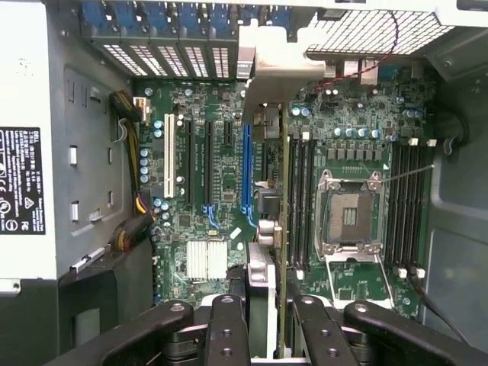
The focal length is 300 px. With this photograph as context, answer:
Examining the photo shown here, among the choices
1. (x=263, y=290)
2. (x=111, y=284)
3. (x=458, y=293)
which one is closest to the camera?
(x=263, y=290)

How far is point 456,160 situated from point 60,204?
0.35 metres

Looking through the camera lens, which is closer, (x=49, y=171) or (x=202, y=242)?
(x=49, y=171)

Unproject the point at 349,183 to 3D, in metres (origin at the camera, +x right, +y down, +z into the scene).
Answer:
(0.117, -0.004, 0.328)

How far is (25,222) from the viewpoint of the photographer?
17.9 centimetres

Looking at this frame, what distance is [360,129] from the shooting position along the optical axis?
1.045 ft

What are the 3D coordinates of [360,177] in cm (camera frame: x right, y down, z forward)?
(12.9, -1.0, 33.1)

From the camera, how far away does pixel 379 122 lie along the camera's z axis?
32.6 centimetres

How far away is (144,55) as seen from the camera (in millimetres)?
240

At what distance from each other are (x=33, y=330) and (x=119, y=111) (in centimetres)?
16.9

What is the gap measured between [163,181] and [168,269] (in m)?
0.10

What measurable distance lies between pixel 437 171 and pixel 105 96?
345 millimetres

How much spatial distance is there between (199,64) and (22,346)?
0.793ft

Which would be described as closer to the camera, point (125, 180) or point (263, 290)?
point (263, 290)

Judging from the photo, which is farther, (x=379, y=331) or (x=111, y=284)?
(x=111, y=284)

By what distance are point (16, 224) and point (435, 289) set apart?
1.272 feet

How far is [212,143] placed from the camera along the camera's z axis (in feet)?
1.05

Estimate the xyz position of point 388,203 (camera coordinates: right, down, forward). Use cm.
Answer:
(16.2, 1.9, 33.4)

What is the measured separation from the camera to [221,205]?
32.7cm

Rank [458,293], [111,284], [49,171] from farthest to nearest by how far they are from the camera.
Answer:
[458,293], [111,284], [49,171]

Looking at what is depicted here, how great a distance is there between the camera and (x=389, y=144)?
12.93 inches

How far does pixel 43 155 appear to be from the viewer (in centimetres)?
17.6

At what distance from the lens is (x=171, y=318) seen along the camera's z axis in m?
0.09
